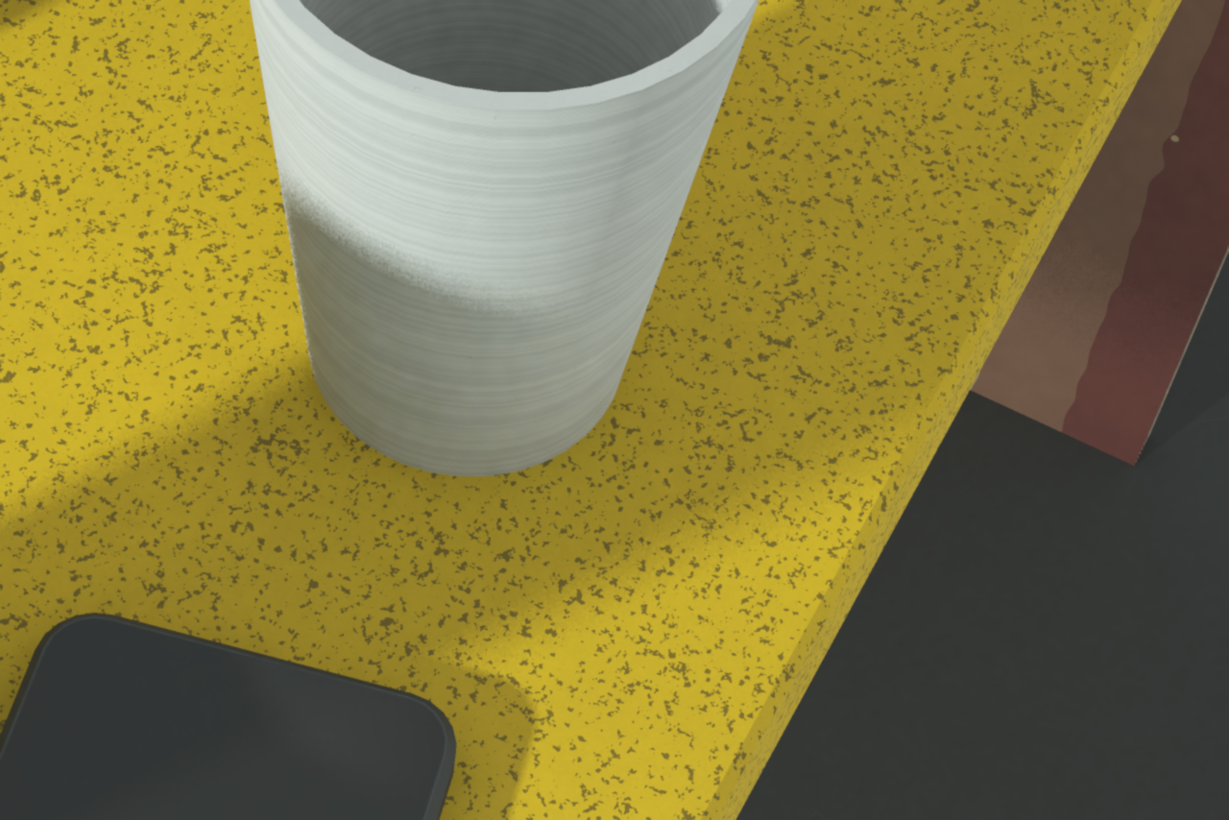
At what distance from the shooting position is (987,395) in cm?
145.5

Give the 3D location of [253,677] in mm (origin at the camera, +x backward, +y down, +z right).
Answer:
(-484, 42, -56)

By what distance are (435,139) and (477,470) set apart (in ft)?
0.33

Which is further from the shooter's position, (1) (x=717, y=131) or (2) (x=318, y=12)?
(1) (x=717, y=131)

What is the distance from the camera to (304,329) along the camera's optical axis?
1.711 feet

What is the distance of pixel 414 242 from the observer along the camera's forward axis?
0.46 m

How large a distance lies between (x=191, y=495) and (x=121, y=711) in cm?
4.6

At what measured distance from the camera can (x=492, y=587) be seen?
19.96 inches

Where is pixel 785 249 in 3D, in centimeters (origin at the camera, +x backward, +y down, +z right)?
(-55.1, -2.9, 3.0)

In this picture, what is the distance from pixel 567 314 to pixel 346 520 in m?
0.06

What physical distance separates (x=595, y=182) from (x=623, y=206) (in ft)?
0.04

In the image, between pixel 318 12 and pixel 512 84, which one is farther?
pixel 512 84

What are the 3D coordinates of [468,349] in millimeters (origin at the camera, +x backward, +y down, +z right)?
(-480, -9, -23)

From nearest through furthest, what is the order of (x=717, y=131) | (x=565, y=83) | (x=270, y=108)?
(x=270, y=108)
(x=565, y=83)
(x=717, y=131)

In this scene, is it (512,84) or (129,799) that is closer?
(129,799)

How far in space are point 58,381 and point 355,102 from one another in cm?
11.5

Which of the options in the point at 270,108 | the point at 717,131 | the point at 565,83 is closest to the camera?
the point at 270,108

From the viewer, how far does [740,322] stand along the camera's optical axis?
1.776ft

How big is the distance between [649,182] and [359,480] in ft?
0.30

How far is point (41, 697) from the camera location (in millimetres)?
479

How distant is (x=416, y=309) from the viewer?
0.47m

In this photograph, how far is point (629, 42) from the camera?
1.634 feet

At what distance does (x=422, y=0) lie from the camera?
501 millimetres
